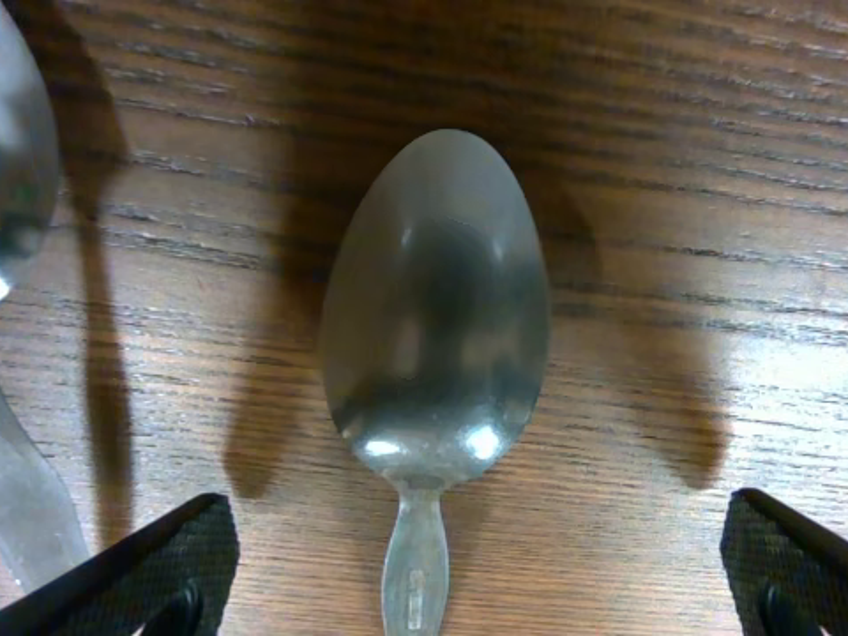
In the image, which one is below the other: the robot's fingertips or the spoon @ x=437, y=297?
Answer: the robot's fingertips
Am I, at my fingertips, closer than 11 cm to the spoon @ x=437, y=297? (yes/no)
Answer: yes
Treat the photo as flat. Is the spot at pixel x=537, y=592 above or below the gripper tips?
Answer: below
